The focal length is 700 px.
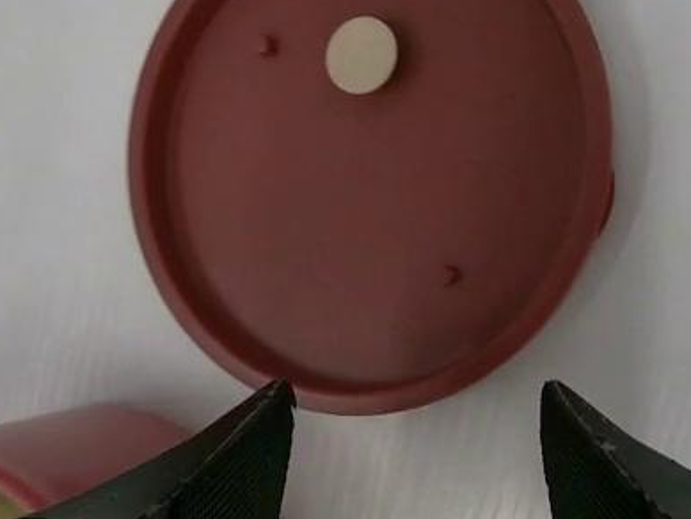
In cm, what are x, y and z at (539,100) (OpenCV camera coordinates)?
(5.0, -4.1, 17.8)

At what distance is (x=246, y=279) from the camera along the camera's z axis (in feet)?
0.707

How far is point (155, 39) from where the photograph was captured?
0.719 ft

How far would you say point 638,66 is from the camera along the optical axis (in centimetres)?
17.2

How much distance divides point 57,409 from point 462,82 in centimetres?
17.4

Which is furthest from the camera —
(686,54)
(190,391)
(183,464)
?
(190,391)

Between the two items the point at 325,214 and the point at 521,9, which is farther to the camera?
the point at 325,214

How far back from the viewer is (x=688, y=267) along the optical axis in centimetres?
16.5

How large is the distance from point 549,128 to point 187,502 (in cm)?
13.2

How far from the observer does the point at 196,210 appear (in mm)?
223

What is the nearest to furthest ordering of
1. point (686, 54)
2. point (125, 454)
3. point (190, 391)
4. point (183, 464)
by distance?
point (183, 464) → point (686, 54) → point (125, 454) → point (190, 391)

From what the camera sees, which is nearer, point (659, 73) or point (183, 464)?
point (183, 464)

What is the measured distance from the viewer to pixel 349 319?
20.1 centimetres

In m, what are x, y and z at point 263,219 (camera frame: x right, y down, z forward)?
(-0.024, -0.012, 0.214)

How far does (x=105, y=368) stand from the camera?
0.787 feet

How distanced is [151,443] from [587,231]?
13.7cm

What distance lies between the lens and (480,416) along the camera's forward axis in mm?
186

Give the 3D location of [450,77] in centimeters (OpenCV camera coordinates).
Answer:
(2.9, -4.9, 18.9)

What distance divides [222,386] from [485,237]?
95 millimetres

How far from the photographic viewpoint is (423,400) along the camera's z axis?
7.31 inches

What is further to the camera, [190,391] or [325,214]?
[190,391]

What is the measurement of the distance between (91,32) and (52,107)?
29 millimetres

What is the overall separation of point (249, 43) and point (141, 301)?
8.9 cm
